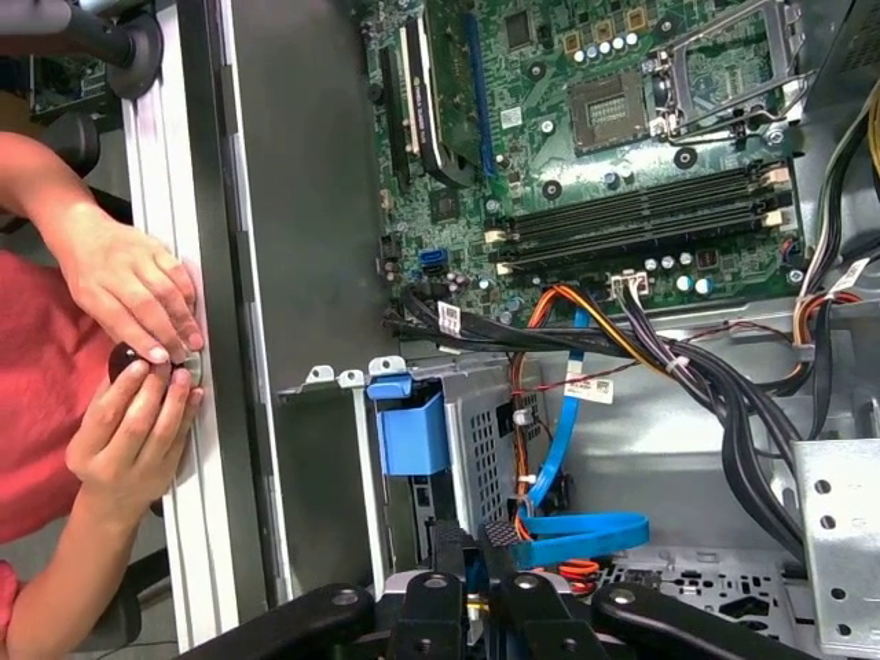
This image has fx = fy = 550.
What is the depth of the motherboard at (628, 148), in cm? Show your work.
Actual size: about 24.5 cm
Endpoints: (380, 168), (785, 137)
Apparent size = sqrt((785 - 380)^2 + (168 - 137)^2) = 406 px
Depth = focal length * actual size / apparent size = 550 * 24.5 / 406 = 33.2 cm
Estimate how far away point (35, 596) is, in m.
0.562
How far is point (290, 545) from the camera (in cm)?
24.0
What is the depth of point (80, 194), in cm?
56.8
